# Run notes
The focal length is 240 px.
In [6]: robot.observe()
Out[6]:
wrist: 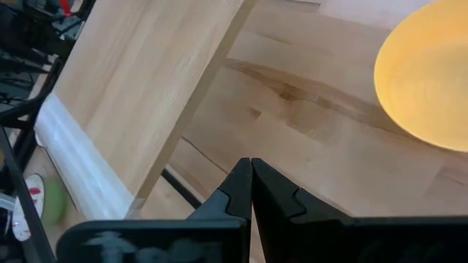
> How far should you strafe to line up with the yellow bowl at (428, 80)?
Right by 15.9 cm
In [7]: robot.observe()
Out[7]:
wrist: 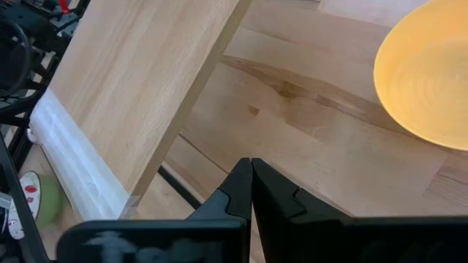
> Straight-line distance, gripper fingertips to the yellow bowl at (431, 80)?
Approx. 19.3 cm
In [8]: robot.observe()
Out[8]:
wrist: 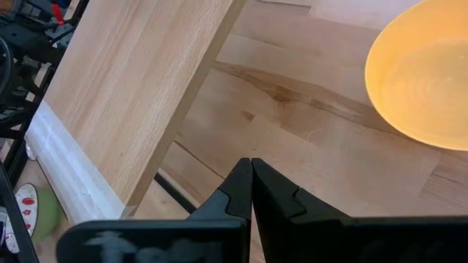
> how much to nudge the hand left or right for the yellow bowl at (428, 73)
Right by 15.7 cm
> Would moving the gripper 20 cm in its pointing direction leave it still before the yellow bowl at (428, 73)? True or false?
False
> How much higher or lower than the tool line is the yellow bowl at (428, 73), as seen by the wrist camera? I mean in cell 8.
Up by 3.2 cm
